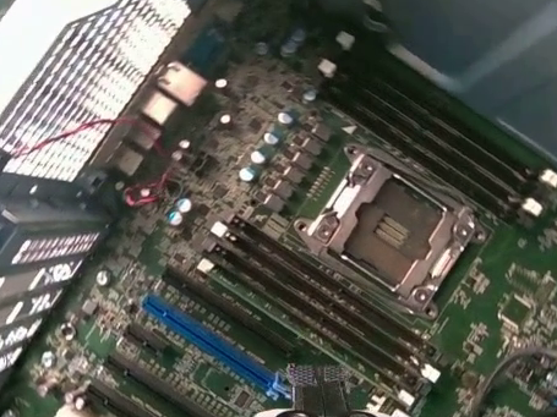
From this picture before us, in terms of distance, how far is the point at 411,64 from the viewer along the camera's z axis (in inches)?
11.61

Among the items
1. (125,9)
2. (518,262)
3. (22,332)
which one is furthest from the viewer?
(518,262)

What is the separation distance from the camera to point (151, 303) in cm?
28.8

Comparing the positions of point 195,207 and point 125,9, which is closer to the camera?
point 125,9

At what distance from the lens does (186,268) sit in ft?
0.970

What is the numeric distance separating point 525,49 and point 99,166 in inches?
8.96

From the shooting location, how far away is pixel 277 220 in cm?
29.6

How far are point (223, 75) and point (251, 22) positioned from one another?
3.8 centimetres

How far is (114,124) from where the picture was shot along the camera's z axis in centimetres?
26.2

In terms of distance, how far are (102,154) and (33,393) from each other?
15.3 centimetres

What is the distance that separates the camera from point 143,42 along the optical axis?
0.768 feet

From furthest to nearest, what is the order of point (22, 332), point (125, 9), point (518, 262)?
1. point (518, 262)
2. point (22, 332)
3. point (125, 9)

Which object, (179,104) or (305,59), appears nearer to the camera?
(179,104)

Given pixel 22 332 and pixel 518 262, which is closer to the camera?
pixel 22 332

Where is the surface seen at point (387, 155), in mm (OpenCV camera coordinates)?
(67, -32, 294)

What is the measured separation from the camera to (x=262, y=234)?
0.949ft

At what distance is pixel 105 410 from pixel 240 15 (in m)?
0.248

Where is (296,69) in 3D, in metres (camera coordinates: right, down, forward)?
(0.012, -0.087, 0.298)

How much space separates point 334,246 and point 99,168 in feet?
0.466

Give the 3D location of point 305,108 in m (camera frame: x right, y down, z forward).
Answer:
(0.017, -0.062, 0.297)

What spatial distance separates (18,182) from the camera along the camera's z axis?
0.209 meters

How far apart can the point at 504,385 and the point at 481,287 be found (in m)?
0.061

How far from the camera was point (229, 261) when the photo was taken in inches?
11.49
